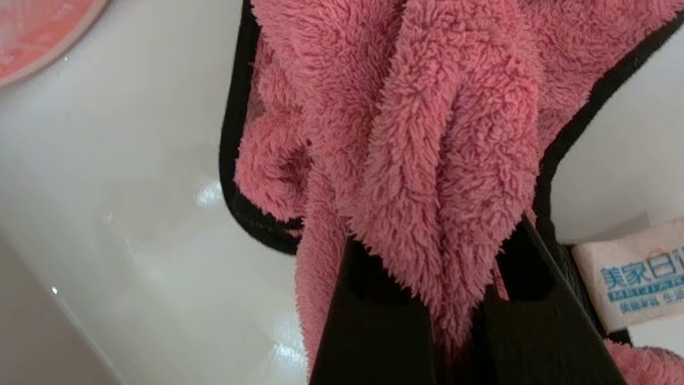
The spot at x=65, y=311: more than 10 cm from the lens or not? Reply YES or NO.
YES

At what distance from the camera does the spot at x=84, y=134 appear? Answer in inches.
About 7.4 in

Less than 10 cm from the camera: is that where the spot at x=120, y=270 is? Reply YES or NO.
NO

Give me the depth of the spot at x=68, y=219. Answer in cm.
About 19.6 cm

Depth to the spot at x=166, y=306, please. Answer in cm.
About 19.6 cm

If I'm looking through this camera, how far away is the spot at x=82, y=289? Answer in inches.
About 7.9 in

